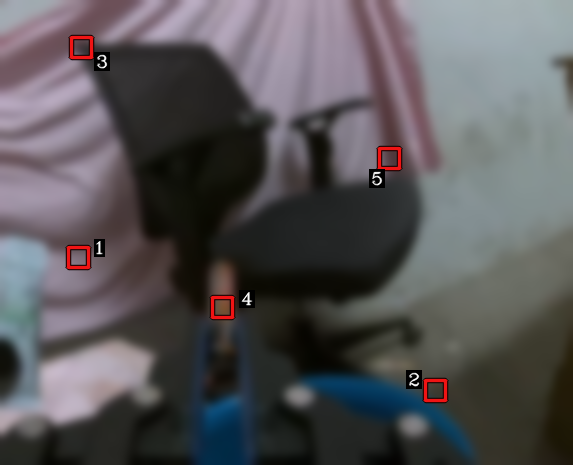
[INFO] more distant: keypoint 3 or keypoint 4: Keypoint 3
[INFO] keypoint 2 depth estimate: 840 millimetres
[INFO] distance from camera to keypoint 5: 1064 millimetres
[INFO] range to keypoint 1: 977 millimetres
